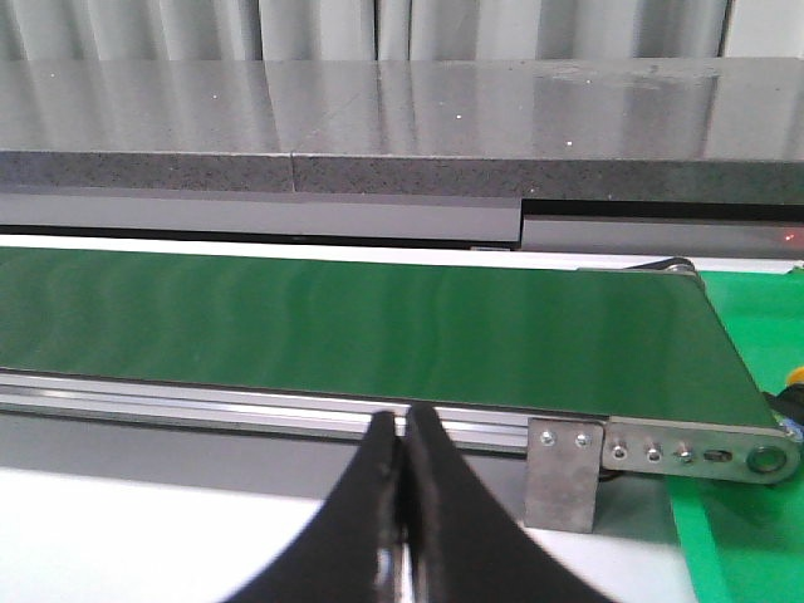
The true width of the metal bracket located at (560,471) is 3.3 cm.
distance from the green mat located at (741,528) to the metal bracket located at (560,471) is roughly 9.9 cm
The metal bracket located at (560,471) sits 30.0 cm from the camera.
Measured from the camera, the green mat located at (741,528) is 31.2 cm away.
